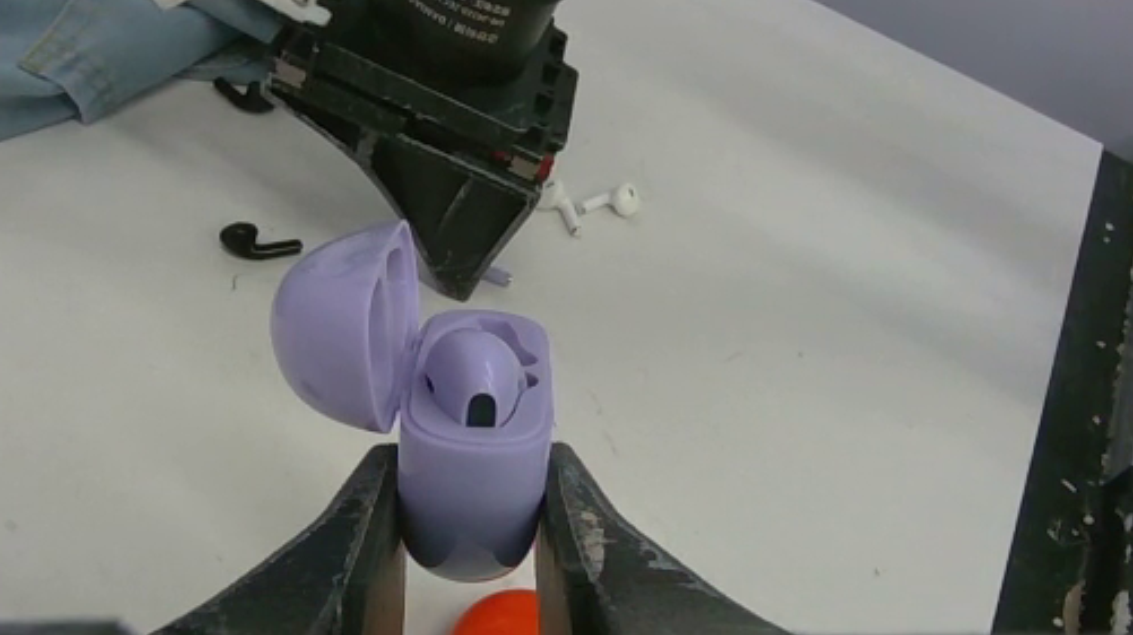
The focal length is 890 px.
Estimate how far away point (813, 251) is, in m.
0.442
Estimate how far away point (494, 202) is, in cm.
32.0
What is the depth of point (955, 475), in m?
0.363
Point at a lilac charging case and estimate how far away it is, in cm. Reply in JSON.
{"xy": [464, 383], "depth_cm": 11.1}
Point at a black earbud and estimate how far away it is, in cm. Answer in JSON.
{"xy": [238, 238], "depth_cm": 35.0}
